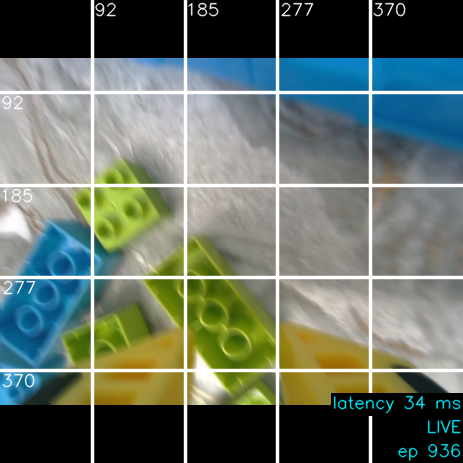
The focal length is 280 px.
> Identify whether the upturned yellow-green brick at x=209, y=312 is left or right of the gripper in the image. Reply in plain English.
It's left for the upturned yellow-green brick at x=209, y=312.
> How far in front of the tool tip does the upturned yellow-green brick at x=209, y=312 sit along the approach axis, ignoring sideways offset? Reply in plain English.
Something like 30 mm.
